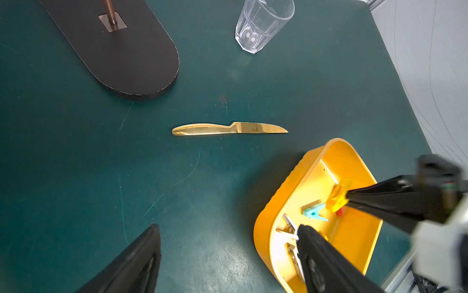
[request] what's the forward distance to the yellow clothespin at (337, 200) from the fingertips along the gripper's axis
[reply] 170 mm forward.
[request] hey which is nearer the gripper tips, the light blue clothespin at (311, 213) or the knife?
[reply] The knife is the closer one.
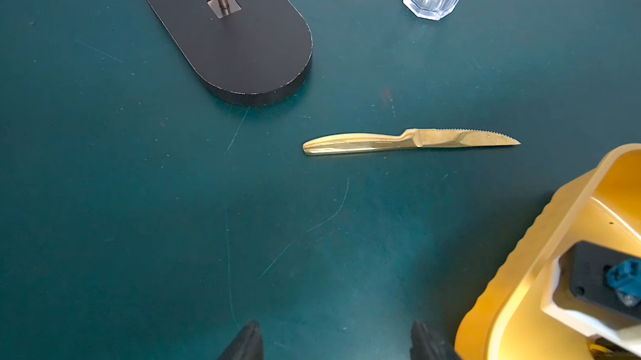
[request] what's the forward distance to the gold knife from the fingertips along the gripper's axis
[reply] 192 mm forward.
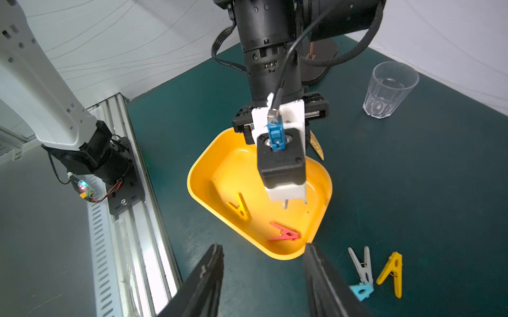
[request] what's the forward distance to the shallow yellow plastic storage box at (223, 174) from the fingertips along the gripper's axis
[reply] 285 mm forward.
